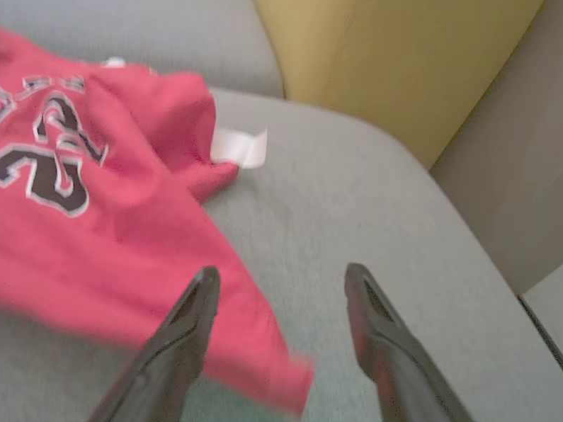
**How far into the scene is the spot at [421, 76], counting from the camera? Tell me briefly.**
0.550 m from the camera.

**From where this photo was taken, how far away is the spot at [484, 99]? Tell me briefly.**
Around 0.618 m.

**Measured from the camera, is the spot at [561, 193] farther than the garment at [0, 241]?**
yep

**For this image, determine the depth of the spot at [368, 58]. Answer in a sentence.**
The depth is 0.524 m.

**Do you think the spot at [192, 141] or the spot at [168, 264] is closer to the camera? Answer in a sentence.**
The spot at [168, 264] is the nearer one.

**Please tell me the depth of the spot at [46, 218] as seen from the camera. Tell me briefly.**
0.190 m or so.

